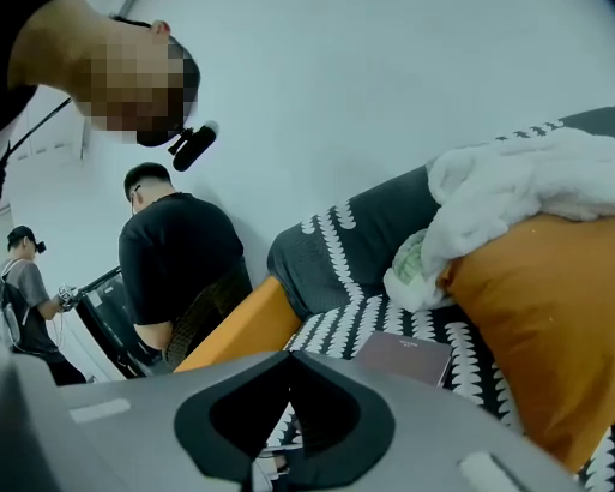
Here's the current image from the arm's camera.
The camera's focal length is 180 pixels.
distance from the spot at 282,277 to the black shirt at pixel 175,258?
34.3 centimeters.
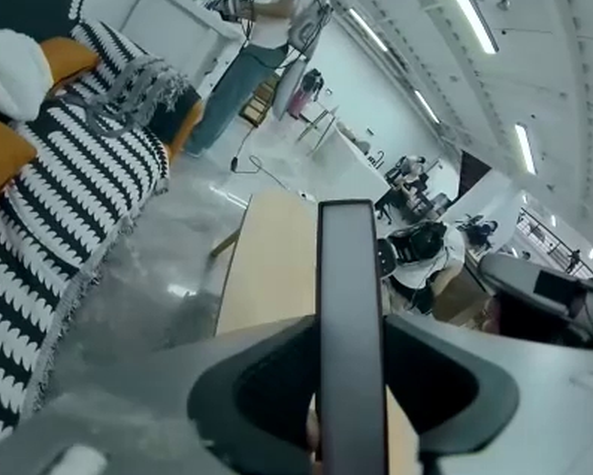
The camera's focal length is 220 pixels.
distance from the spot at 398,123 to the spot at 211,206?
430.7 centimeters.
